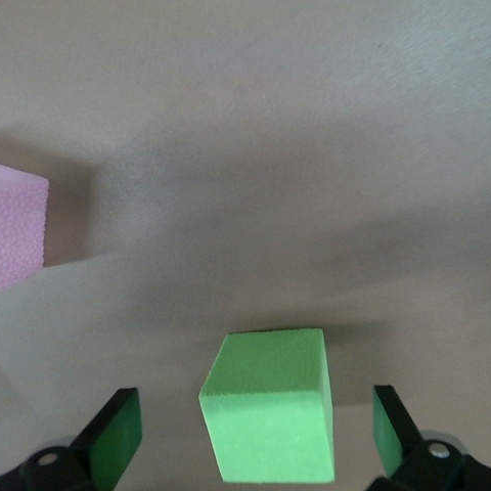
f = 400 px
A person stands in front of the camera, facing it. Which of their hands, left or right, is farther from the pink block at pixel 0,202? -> Left
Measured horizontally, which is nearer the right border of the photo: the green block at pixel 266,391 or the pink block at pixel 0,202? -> The green block
